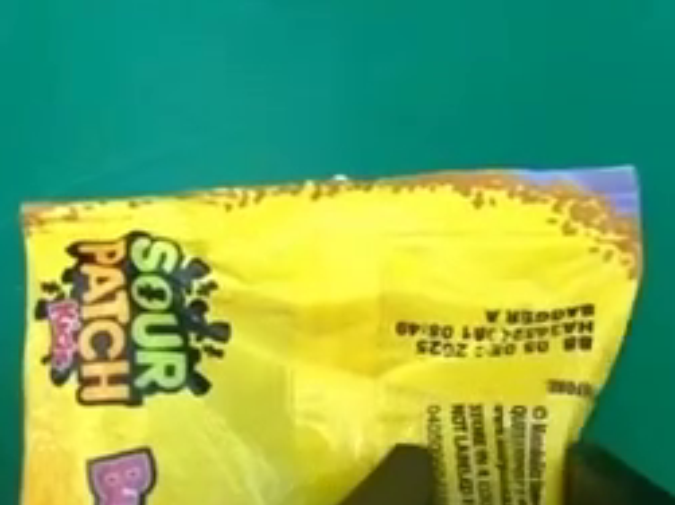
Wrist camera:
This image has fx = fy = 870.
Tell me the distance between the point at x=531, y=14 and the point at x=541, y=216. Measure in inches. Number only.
1.2
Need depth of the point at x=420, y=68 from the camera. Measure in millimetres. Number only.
116
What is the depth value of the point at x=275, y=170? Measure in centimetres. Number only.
11.5
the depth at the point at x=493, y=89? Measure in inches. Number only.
4.5
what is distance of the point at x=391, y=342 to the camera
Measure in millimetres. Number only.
100
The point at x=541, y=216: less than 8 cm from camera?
No
